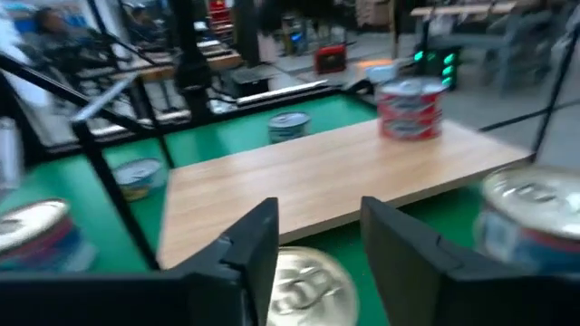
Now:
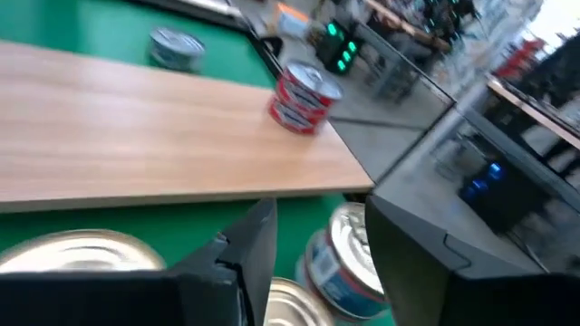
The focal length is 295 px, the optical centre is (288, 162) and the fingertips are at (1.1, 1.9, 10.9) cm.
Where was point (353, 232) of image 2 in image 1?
[518, 193]
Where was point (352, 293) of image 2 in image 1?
[551, 251]
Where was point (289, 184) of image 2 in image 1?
[429, 182]
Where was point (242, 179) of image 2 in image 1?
[380, 192]
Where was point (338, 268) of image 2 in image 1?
[517, 230]
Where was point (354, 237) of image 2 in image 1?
[522, 198]
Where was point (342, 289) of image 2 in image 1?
[535, 252]
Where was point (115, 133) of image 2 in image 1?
[266, 194]
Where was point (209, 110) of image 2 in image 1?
[330, 153]
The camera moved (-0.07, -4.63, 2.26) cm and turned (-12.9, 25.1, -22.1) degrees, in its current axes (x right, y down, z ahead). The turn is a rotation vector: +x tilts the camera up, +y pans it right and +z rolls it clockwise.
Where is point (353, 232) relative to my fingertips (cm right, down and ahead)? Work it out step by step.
Match in image 1: (518, 193)
Lens distortion: small
Corrected for the turn = (518, 193) rotated by (12.9, -25.1, 22.1) degrees = (345, 173)
Disparity in y = 173 - 232 = -59 px
Pixels from centre = 173 - 162 = 11 px
Depth = (focal length * move down - pixels from centre * move ahead) / disparity = (295 * (-4.63) - 11 * 2.26) / (-59) = (-1365.85 - 24.86) / (-59) = -1390.71 / (-59) = 23.6 cm
Right of the camera = (x - centre x) * depth / focal length = (353 - 288) * 23.6 / 295 = 5.2 cm
Down from the camera = (y - centre y) * depth / focal length = (232 - 162) * 23.6 / 295 = 5.6 cm
Offset = (right, down, depth) - fingertips = (5.2, 5.6, 23.6) - (1.1, 1.9, 10.9) = (4.1, 3.7, 12.7) cm
Would closing now pinch that exact spot? no
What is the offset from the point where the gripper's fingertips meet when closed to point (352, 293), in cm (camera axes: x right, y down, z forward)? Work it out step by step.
Match in image 1: (551, 251)
Lens distortion: small
Corrected for the turn = (551, 251) rotated by (12.9, -25.1, 22.1) degrees = (344, 220)
Disparity in y = 220 - 293 = -73 px
Pixels from centre = 220 - 162 = 58 px
Depth = (focal length * move down - pixels from centre * move ahead) / disparity = (295 * (-4.63) - 58 * 2.26) / (-73) = (-1365.85 - 131.08) / (-73) = -1496.93 / (-73) = 20.5 cm
Right of the camera = (x - centre x) * depth / focal length = (352 - 288) * 20.5 / 295 = 4.4 cm
Down from the camera = (y - centre y) * depth / focal length = (293 - 162) * 20.5 / 295 = 9.1 cm
Offset = (right, down, depth) - fingertips = (4.4, 9.1, 20.5) - (1.1, 1.9, 10.9) = (3.3, 7.2, 9.6) cm
Would closing now pinch that exact spot? no
